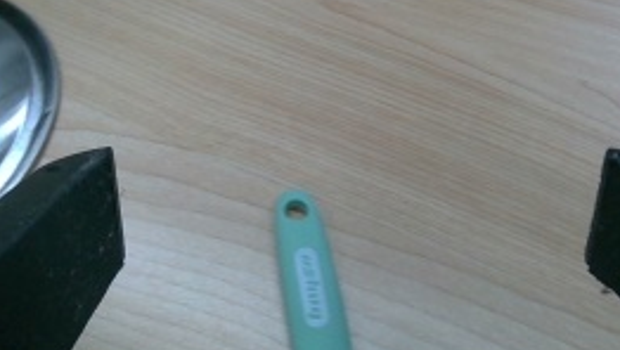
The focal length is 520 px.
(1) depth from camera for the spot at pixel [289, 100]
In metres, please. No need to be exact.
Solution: 0.20 metres.
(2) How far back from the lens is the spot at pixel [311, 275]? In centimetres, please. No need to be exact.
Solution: 16 centimetres.
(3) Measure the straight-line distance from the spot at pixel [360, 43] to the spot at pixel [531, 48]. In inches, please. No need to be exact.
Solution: 3 inches.
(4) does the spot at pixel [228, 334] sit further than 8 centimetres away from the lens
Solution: Yes.
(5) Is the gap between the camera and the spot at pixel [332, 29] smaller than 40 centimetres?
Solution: Yes.
